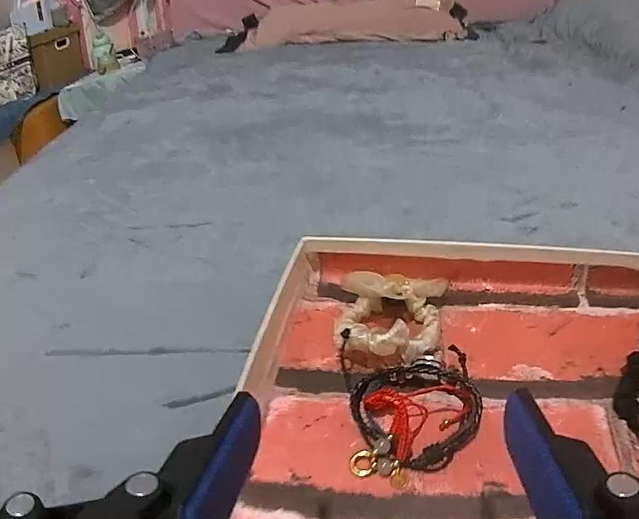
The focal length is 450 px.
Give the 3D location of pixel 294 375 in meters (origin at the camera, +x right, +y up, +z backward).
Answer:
(-0.016, -0.071, -0.269)

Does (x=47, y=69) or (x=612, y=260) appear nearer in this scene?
(x=612, y=260)

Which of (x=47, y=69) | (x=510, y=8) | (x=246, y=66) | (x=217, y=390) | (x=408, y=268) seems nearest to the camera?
(x=217, y=390)

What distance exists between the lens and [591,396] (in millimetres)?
223

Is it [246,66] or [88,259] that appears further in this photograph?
[246,66]

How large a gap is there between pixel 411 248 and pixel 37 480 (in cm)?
29.9

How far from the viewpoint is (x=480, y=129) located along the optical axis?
56.5cm

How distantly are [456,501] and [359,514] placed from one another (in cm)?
4.8

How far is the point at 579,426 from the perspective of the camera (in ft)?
0.687

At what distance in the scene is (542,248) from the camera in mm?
296

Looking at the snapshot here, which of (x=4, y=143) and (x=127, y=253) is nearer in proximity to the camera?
(x=127, y=253)

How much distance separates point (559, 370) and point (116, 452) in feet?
0.902

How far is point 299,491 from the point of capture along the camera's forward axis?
0.205 metres

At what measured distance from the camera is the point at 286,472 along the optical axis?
21.5 centimetres

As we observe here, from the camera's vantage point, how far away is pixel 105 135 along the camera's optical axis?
2.349 ft

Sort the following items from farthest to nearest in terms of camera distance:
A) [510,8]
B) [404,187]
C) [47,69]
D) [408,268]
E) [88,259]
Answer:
1. [47,69]
2. [510,8]
3. [404,187]
4. [88,259]
5. [408,268]

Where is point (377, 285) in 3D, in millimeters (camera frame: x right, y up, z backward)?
(38, -17, -290)

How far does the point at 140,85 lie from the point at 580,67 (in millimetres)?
1081

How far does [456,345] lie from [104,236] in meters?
0.359

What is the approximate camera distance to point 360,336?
0.255 meters

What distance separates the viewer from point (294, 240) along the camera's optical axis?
1.280ft

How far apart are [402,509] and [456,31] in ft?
4.605

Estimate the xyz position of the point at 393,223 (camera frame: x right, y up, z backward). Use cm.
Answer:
(6.6, 3.2, -39.8)
